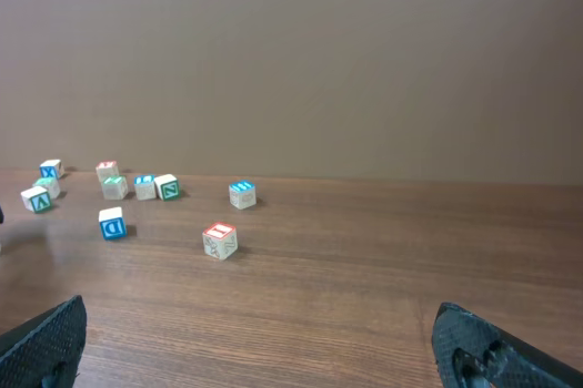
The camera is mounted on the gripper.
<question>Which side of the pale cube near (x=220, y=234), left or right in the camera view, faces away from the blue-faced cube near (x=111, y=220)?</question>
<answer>right</answer>
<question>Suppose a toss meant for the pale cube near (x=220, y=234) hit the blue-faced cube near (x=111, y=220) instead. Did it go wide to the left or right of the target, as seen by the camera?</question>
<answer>left</answer>
